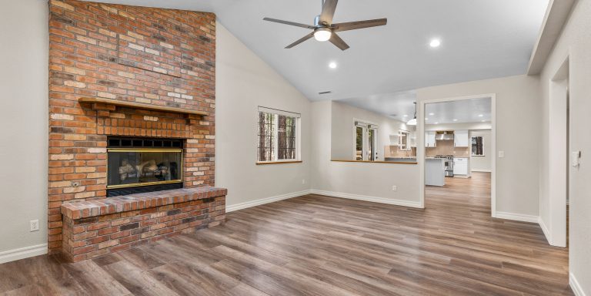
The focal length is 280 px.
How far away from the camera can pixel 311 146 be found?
695cm

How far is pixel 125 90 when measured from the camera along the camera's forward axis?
3.56m

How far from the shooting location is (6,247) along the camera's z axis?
278 centimetres

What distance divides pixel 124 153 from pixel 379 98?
18.0 feet

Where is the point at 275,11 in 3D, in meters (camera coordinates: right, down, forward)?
(-0.30, -2.02, 4.14)

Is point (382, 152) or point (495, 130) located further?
point (382, 152)

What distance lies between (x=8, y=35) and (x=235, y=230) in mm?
3201

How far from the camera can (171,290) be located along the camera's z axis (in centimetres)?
221

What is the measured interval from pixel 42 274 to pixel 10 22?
2.48 metres

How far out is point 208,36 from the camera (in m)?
4.55

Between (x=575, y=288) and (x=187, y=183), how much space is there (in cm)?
432

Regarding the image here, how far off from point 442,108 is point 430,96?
3.51m

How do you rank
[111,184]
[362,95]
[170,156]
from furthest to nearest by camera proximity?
1. [362,95]
2. [170,156]
3. [111,184]

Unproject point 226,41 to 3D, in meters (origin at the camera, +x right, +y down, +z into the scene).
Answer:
(-1.20, -1.85, 4.88)

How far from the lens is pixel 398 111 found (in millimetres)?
9188

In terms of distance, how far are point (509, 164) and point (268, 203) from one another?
4247 millimetres

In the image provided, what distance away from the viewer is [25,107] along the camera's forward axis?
2.89 m

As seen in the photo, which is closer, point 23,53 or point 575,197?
point 575,197

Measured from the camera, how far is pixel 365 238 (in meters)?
3.49

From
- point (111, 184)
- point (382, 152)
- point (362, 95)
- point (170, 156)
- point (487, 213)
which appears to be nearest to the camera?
point (111, 184)

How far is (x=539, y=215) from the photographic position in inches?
166

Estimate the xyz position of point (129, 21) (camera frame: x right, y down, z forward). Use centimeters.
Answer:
(-214, -163, 362)

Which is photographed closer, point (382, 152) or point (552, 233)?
point (552, 233)
